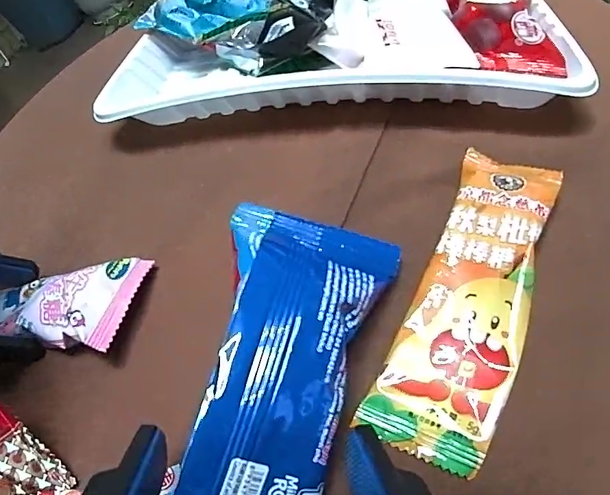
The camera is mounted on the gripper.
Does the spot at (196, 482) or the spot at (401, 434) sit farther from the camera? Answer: The spot at (401, 434).
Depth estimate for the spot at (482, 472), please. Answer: About 3.9 in.
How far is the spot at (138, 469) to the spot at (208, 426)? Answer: About 0.9 in.
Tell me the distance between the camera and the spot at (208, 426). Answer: About 3.7 in.
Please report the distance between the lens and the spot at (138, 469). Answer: About 3.0 in.
